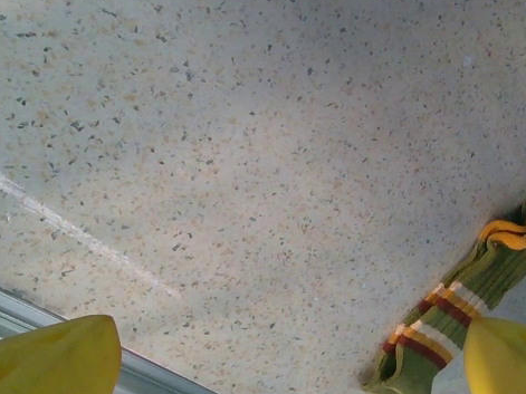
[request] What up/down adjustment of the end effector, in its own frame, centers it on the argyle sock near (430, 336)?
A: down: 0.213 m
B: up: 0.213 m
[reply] A
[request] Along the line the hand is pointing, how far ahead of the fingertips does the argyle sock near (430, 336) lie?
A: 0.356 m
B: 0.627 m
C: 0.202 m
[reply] C
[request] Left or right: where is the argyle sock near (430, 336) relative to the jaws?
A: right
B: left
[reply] A
